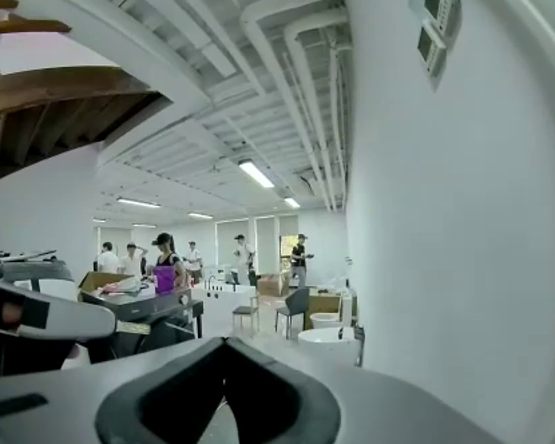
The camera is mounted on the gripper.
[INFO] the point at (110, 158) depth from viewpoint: 194 centimeters
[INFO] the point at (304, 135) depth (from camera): 199 centimeters
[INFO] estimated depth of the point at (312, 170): 368 centimeters
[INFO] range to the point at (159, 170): 274 centimeters
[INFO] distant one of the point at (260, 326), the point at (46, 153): the point at (260, 326)
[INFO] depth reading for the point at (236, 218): 448 centimeters
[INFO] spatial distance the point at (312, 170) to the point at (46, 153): 376 centimeters
